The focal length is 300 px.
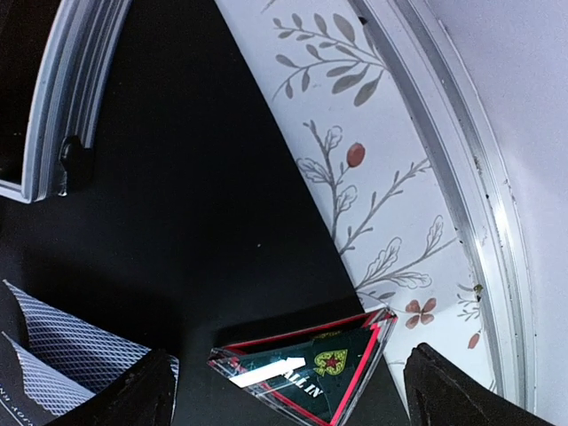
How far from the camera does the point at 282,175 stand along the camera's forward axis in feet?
0.306

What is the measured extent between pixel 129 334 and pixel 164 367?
0.031 m

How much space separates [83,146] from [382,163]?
0.323 feet

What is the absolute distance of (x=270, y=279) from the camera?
0.325 ft

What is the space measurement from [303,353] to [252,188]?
6.1 cm

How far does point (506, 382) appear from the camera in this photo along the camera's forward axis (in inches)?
4.98

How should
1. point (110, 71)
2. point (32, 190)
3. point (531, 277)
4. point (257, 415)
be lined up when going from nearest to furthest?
1. point (32, 190)
2. point (110, 71)
3. point (257, 415)
4. point (531, 277)

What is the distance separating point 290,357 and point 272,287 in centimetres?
2.7

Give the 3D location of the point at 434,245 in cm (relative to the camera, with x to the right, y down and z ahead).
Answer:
(5.3, 1.2, 9.8)

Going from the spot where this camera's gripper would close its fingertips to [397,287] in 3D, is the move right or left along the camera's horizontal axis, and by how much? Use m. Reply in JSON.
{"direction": "right", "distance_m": 0.038}

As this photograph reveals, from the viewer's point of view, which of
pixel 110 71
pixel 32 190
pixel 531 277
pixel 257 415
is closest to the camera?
pixel 32 190

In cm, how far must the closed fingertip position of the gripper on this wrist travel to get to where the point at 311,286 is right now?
2.9

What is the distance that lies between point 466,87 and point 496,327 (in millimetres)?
115

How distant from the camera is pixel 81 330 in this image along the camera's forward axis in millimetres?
95

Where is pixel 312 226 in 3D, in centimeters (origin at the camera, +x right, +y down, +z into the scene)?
(0.9, 0.5, 9.6)

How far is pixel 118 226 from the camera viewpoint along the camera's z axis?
3.77 inches

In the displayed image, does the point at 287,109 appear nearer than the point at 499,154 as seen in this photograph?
Yes

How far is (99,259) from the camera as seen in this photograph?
3.85 inches

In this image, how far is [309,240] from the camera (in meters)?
0.097

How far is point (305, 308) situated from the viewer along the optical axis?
3.99 inches

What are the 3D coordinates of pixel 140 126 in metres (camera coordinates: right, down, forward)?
(-0.048, -0.028, 0.090)

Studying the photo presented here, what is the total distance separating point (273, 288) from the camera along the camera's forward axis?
100 mm

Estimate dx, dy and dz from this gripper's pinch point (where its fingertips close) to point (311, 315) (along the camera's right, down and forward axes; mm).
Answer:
(7, -16, 9)

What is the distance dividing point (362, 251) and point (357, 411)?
77 millimetres

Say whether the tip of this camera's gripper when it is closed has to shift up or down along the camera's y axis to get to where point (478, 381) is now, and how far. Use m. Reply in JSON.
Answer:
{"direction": "down", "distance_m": 0.031}

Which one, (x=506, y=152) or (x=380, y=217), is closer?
(x=380, y=217)

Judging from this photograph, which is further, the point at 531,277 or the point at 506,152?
the point at 531,277
